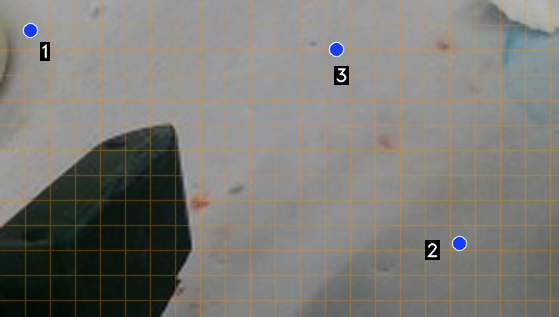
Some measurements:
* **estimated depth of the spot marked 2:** 11 cm
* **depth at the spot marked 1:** 20 cm
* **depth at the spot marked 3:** 15 cm
